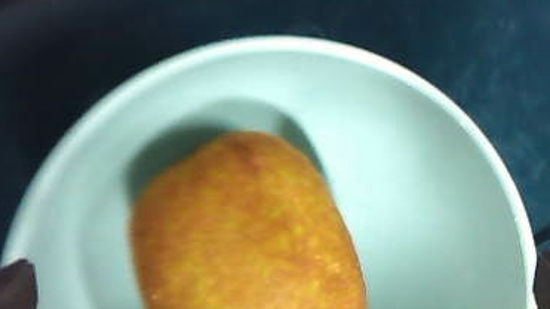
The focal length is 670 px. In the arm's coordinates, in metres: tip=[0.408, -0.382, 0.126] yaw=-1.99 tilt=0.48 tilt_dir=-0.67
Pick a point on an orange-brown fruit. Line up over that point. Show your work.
Orange-brown fruit: at (252, 285)
Spot straight below the gripper: (270, 251)
Offset right in the picture ≈ -0.004 m
Offset up in the picture ≈ -0.008 m
Picture right, in the arm's axes = (cos(yaw), sin(yaw)) = (cos(-1.99), sin(-1.99)) = (-0.407, -0.913)
Picture up, in the arm's axes = (-sin(yaw), cos(yaw)) = (0.913, -0.407)
Move = offset right * picture right + offset up * picture up = -0.004 * (-0.407, -0.913) + (-0.008) * (0.913, -0.407) = (-0.006, 0.007) m
Goal = tip + move = (0.408, -0.382) + (-0.006, 0.007) = (0.402, -0.375) m
Length of the move = sqrt((-0.006)^2 + 0.007^2) = 0.009 m
Lined up already (within 0.02 m)? 0.009 < 0.02, so yes
